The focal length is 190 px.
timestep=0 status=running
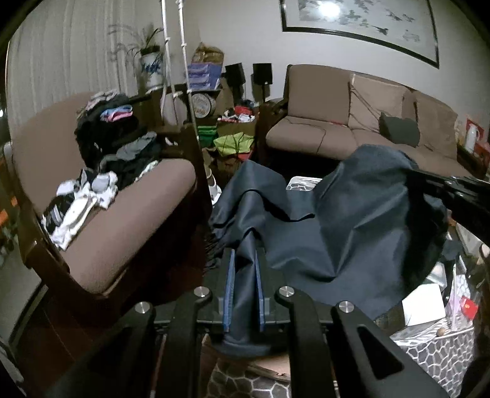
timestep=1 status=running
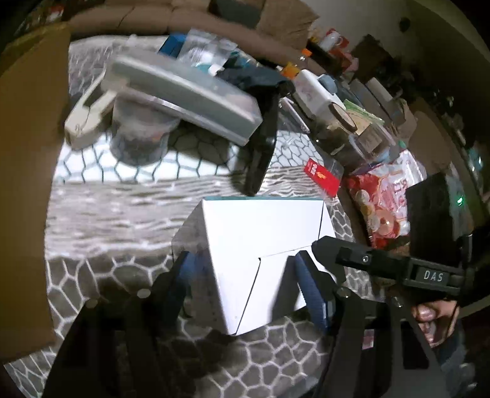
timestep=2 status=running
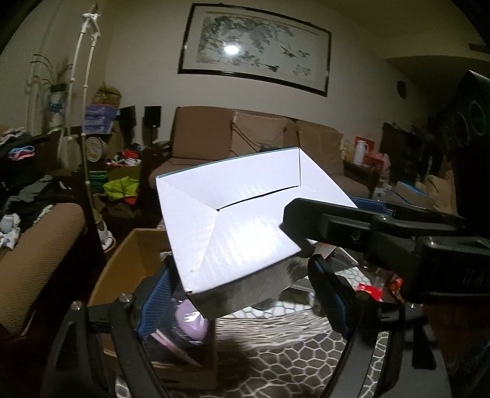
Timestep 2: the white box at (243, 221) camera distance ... 0.093 m
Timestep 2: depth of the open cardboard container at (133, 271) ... 0.356 m
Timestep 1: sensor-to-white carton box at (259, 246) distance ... 0.115 m
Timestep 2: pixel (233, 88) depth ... 1.780 m
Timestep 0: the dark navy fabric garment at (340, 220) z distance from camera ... 0.156 m
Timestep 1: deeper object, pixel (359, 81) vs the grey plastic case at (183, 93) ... pixel (359, 81)
